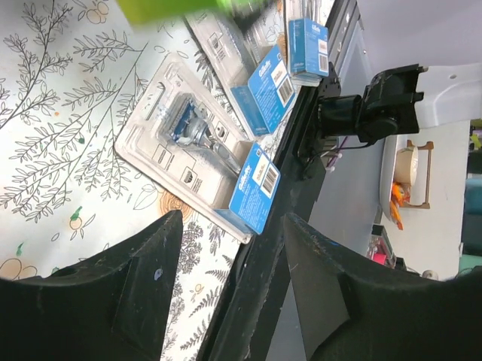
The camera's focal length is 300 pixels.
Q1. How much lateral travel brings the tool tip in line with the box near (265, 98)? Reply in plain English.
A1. Maybe 3.4 cm to the right.

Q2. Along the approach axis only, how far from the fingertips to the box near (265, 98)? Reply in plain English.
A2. Around 19.8 cm to go.

